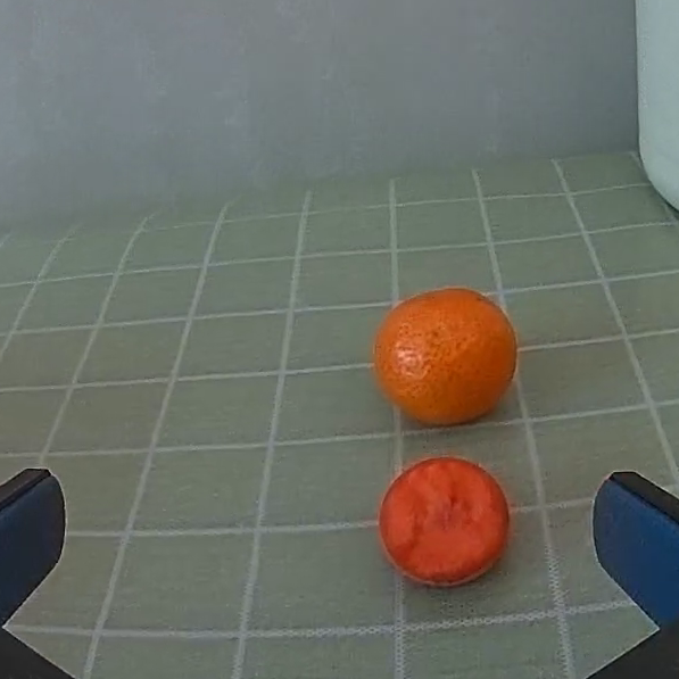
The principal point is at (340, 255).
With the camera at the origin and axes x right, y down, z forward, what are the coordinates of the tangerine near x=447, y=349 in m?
(0.031, 0.020, 0.229)

